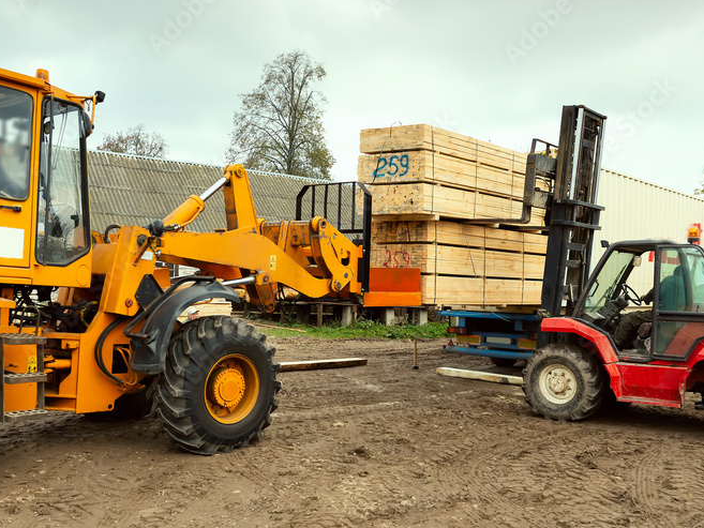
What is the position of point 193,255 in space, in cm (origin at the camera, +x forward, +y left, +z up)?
(633, 138, 7)

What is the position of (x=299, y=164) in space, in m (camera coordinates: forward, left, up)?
(36.08, 2.59, 4.90)

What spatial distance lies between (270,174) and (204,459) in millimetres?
22931

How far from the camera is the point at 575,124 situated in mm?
9166

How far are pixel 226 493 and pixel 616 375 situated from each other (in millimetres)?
4439

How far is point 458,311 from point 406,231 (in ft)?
6.89

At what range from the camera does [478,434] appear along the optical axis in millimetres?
7236

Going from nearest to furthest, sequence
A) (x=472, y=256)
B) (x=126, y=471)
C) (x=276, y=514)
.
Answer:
(x=276, y=514) → (x=126, y=471) → (x=472, y=256)

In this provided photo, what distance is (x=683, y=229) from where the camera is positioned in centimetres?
1566

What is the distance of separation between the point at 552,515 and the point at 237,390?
2.73 m

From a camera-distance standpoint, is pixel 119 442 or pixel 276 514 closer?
pixel 276 514

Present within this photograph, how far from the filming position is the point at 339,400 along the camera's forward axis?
351 inches

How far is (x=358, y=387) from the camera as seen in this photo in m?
10.0

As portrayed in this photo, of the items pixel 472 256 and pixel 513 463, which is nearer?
pixel 513 463

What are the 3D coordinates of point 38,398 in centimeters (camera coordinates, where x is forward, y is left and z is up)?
(524, 228, -98)

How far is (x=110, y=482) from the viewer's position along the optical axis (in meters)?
5.20

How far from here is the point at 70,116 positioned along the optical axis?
5583 millimetres

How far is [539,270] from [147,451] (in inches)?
276

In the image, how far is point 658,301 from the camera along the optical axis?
7.58 metres

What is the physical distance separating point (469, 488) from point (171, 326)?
2580 millimetres

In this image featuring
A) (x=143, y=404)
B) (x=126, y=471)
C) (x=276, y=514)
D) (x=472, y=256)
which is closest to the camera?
(x=276, y=514)

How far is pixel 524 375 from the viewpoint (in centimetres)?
821
